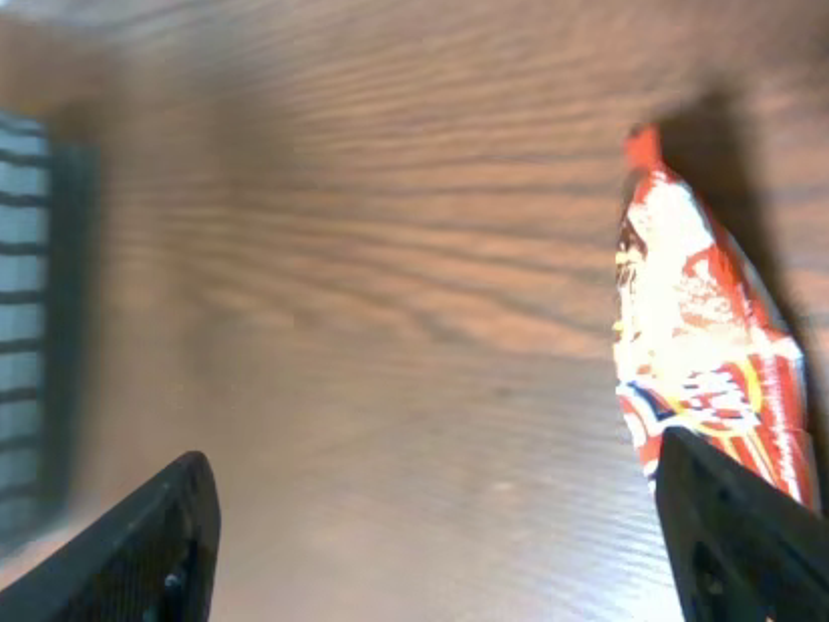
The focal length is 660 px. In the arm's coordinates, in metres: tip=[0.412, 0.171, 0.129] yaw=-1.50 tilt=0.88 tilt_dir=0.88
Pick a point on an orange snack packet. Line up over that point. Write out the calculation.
Orange snack packet: pixel (707, 349)
Going straight down, the gripper lands at: (697, 424)
Error right in the picture ≈ 0.002 m
Error up in the picture ≈ 0.021 m
Picture right, in the arm's axes = (cos(yaw), sin(yaw)) = (cos(-1.50), sin(-1.50)) = (0.071, -0.997)
Picture up, in the arm's axes = (-sin(yaw), cos(yaw)) = (0.997, 0.071)
Move = error right × picture right + error up × picture up = 0.002 × (0.071, -0.997) + 0.021 × (0.997, 0.071) = (0.021, -0.001) m
New position = tip + move = (0.412, 0.171) + (0.021, -0.001) = (0.433, 0.170) m
Distance to move = √(0.021² + (-0.001)²) = 0.021 m
Already lined up (within 0.02 m)? 0.021 ≥ 0.02, so no
